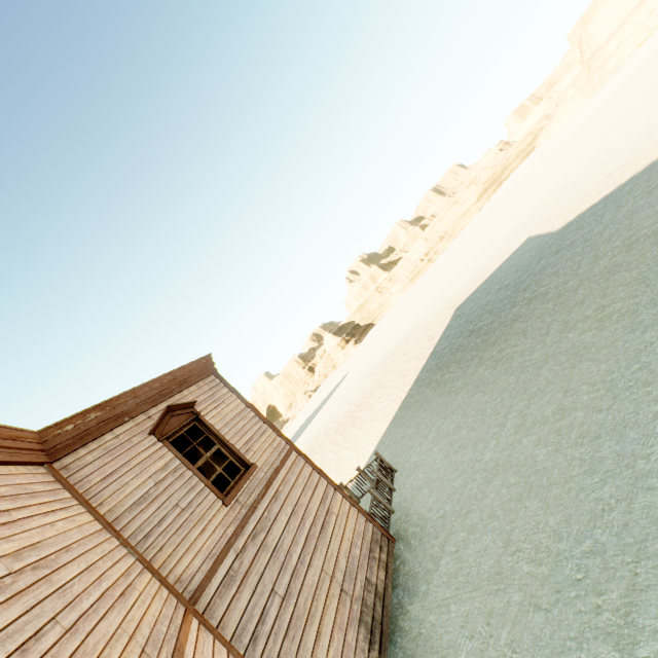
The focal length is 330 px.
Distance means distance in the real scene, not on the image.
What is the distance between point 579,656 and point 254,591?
4.54 meters

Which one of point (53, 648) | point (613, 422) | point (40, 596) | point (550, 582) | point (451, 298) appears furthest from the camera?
point (451, 298)

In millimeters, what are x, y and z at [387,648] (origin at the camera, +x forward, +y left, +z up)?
(6305, -1113, -6118)

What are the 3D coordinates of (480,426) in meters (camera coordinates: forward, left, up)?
(9.49, -4.38, -2.80)

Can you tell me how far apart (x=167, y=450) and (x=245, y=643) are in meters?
3.33

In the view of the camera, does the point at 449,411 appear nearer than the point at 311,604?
No

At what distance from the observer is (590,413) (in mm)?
6516

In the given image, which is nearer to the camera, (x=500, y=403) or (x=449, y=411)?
(x=500, y=403)

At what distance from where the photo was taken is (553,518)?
5.50 m

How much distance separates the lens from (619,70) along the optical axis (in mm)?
48469

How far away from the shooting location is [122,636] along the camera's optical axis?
311 centimetres

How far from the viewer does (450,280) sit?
3784 cm

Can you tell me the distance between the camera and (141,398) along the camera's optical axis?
6.72 metres

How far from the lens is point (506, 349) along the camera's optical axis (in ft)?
39.1

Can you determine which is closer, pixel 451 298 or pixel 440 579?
pixel 440 579

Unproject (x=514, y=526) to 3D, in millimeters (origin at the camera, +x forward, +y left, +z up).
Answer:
(6012, -3391, -3616)

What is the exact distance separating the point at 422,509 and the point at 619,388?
541 cm

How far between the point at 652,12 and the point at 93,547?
86.5 m

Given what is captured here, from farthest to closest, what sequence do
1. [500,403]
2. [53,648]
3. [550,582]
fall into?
[500,403], [550,582], [53,648]

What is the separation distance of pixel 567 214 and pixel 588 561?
19.6 meters

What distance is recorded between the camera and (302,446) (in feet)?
117

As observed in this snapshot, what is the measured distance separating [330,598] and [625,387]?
696cm

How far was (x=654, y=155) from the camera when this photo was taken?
46.5 ft
